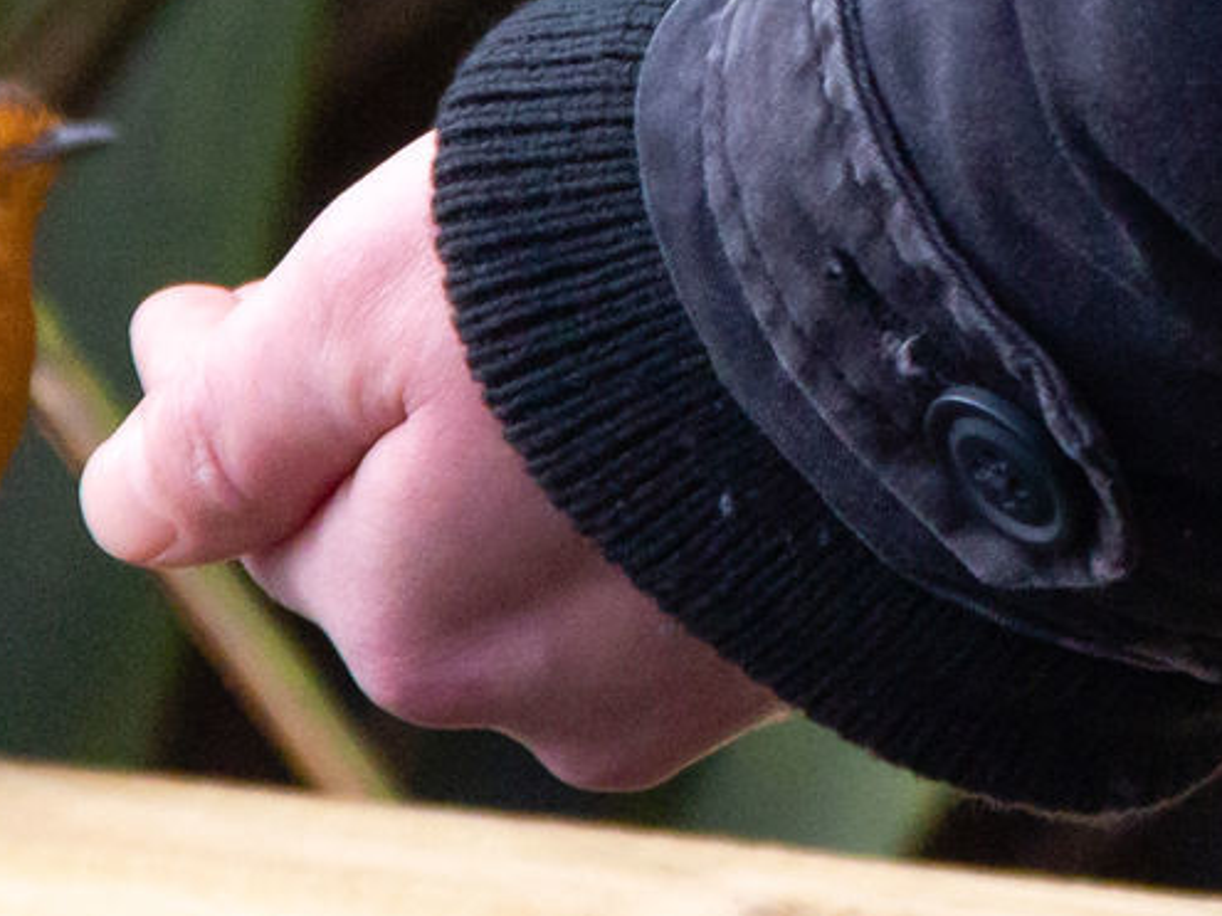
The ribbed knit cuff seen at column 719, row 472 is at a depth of 47 cm.
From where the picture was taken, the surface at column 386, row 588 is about 49 cm away.
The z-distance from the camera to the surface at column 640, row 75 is 49 cm.
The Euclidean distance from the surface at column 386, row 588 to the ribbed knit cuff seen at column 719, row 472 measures 4 cm.
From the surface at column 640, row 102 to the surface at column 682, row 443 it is 3 cm.
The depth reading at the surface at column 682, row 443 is 47 cm.
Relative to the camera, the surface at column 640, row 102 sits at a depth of 48 cm.
